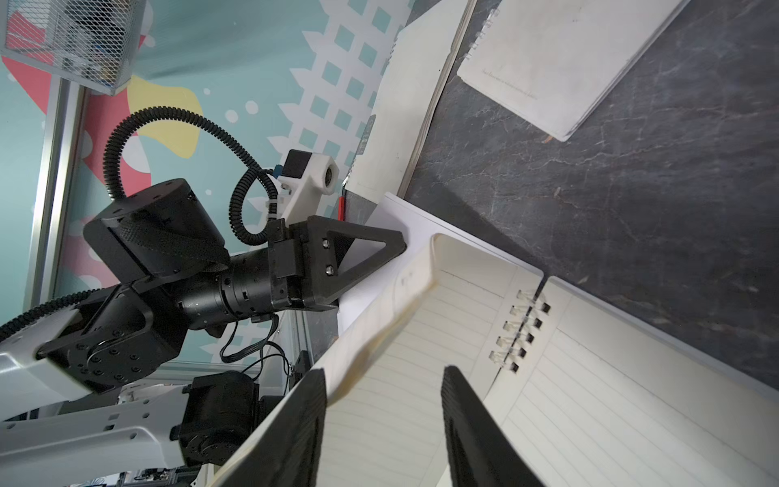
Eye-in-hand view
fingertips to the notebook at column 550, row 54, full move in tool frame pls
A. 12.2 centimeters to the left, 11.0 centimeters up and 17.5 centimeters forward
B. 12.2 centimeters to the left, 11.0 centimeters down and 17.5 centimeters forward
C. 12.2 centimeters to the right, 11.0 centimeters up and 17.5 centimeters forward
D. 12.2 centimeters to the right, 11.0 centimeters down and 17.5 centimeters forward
C.
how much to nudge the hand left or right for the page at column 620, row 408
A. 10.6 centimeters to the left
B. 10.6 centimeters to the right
B.
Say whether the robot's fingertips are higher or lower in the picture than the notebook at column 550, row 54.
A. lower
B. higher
A.
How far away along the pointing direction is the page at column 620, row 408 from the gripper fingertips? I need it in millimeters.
16 millimeters.
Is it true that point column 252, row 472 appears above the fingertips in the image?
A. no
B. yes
A.
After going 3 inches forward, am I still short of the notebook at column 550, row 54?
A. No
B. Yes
B.
